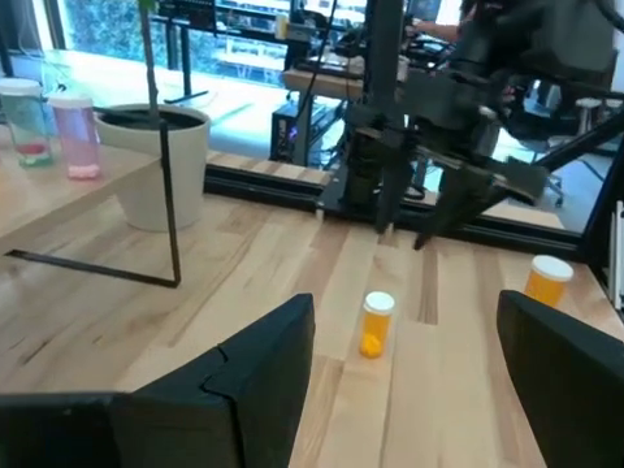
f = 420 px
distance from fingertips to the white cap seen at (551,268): 0.417 m.
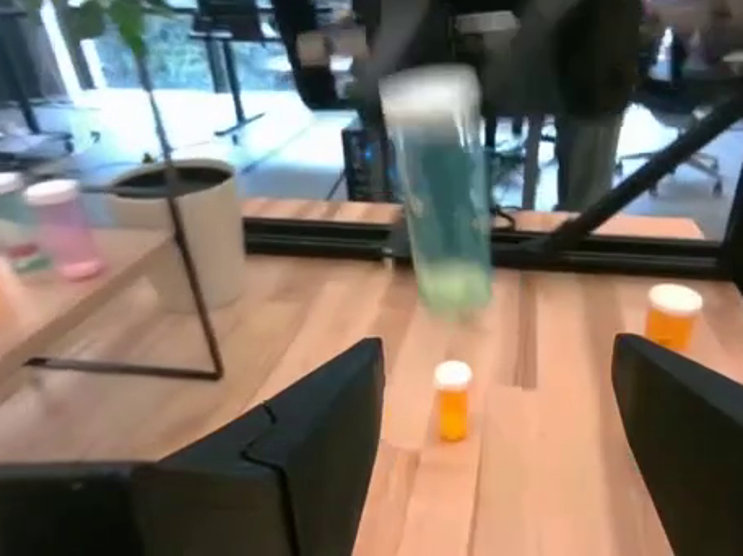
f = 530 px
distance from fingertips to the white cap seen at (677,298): 0.412 m.
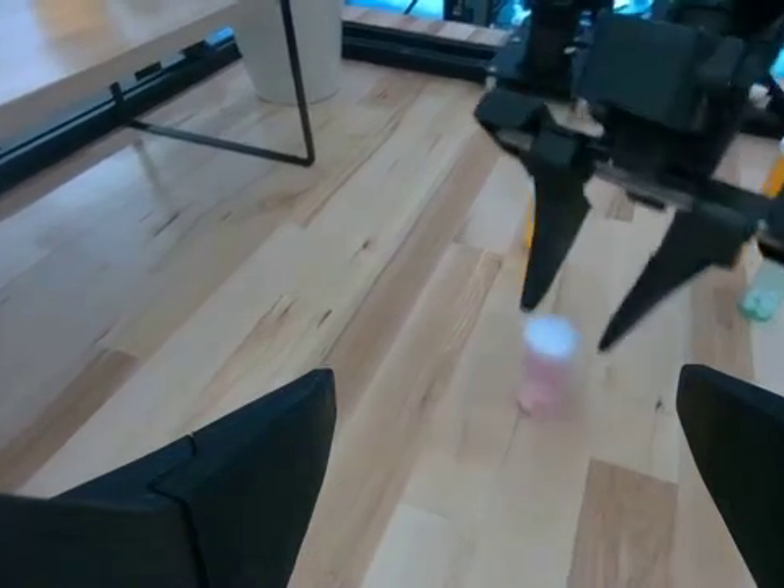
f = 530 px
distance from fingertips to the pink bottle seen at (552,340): 0.162 m.
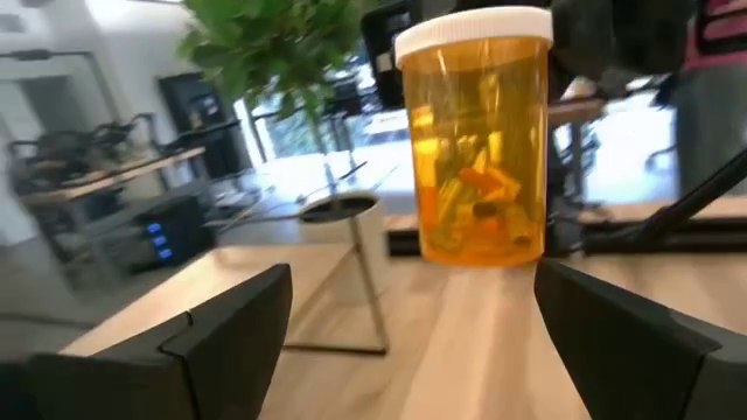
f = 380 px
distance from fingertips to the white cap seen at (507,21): 0.072 m.
